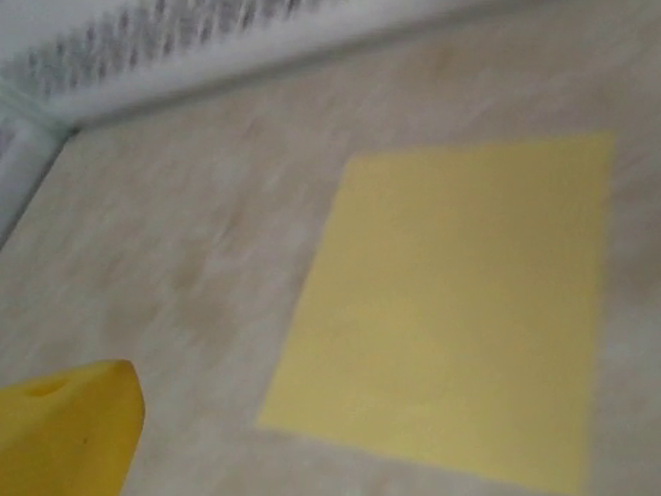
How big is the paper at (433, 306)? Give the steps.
Actual size ≈ 19.3 cm
Edge pixels: (422, 462), (446, 149)
Size in pixels = √((446 − 422)² + (462 − 149)²) = 314 px
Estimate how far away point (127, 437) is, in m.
0.090
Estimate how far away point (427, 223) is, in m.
0.355
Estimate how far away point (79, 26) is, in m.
0.594
